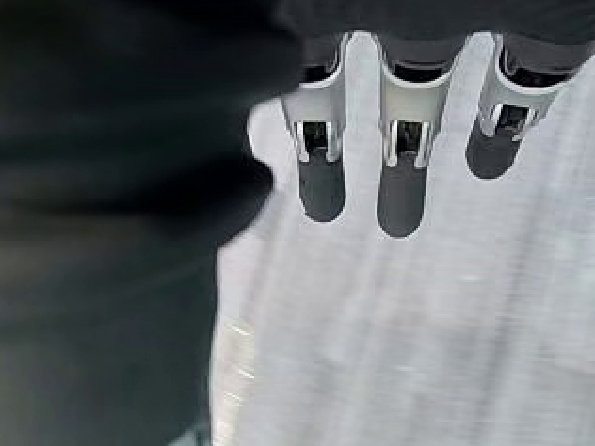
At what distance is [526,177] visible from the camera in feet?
1.723

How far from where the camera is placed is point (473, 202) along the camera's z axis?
0.512 m

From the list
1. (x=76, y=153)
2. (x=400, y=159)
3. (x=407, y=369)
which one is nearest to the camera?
(x=76, y=153)

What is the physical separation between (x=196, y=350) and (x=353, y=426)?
50.2 centimetres

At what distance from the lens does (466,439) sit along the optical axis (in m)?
0.475

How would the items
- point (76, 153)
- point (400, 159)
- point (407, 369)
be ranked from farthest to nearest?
point (407, 369)
point (400, 159)
point (76, 153)

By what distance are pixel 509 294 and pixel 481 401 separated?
0.097 metres

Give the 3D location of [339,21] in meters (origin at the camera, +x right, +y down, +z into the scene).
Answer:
(0.005, -0.025, 0.071)

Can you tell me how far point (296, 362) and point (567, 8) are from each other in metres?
0.530

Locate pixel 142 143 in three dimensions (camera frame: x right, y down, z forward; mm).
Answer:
(-14, -7, 52)

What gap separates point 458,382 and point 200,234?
47.5cm

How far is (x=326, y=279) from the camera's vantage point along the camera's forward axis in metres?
0.574

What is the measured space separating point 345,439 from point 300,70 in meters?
0.521

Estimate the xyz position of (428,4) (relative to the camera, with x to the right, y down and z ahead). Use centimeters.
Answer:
(1.7, -2.8, 7.1)

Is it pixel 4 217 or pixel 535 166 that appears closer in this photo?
pixel 4 217

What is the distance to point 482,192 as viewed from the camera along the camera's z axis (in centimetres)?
51.1

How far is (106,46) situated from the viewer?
0.149 feet

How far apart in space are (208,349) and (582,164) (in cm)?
52.2

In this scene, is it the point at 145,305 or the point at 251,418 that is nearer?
the point at 145,305

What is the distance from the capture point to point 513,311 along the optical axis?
474mm

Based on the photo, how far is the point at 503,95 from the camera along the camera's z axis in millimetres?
137

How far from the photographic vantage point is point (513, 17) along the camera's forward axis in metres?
0.077

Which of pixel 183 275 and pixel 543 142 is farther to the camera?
pixel 543 142
